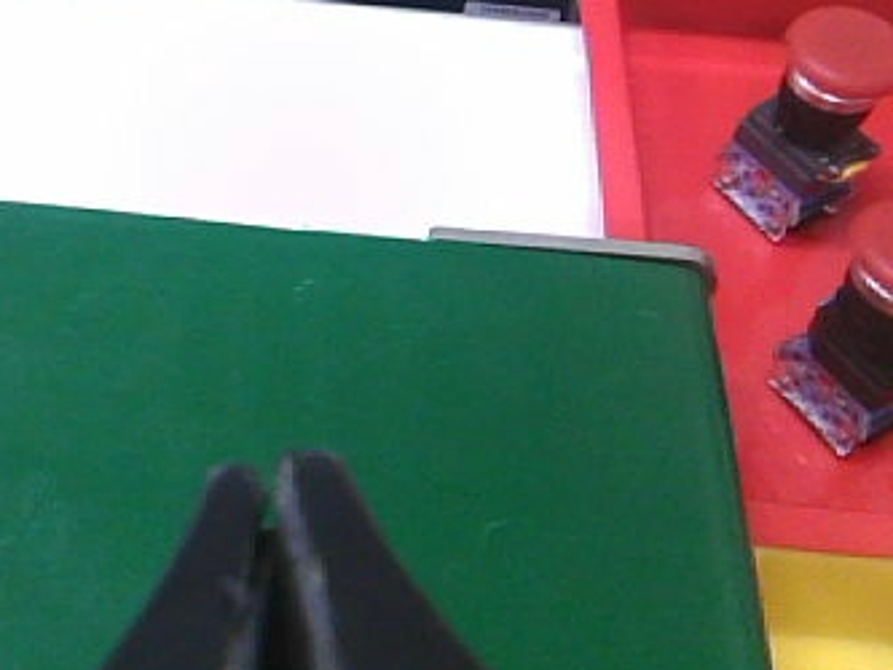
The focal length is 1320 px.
Question: Does a leftward nudge carry the yellow plastic tray at (862, 665) toward the centre or away from the centre of the image?
Answer: toward the centre

Question: To slide the yellow plastic tray at (862, 665) to the nearest side edge of the photo, which way should it move, right or left?
Answer: right

